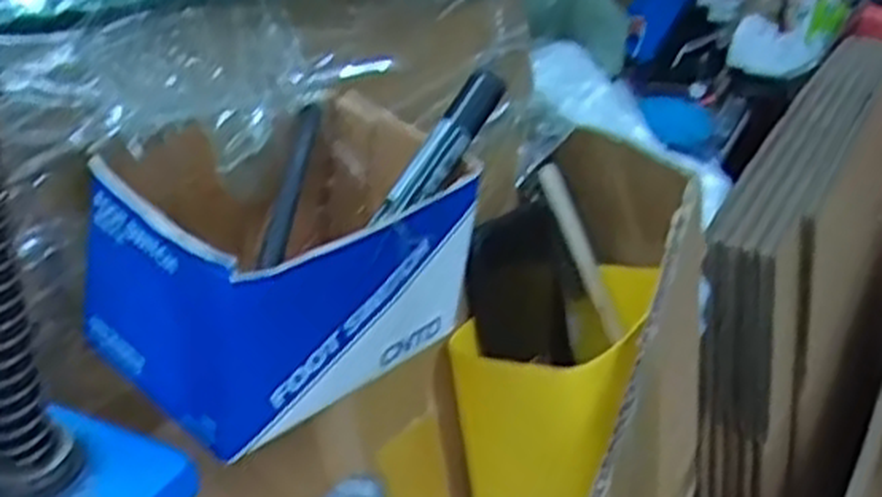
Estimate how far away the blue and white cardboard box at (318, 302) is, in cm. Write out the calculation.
Endpoints: (86, 276), (464, 276)
Physical size ≈ 13.7 cm
Size in pixels = 464 - 86 = 378 px
Focal length ≈ 930 px
Distance from the camera = focal length × physical size / size in pixels = 930 × 13.7 / 378 = 33.7 cm
